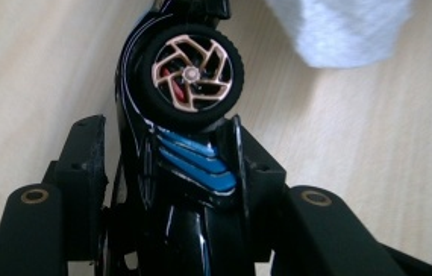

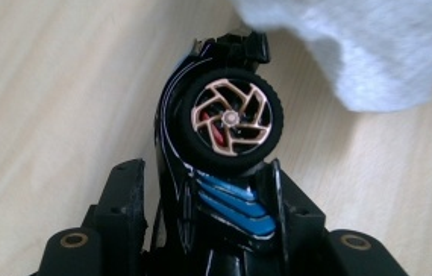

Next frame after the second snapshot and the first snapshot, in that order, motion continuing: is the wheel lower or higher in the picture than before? Higher.
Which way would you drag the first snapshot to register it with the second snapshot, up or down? Down.
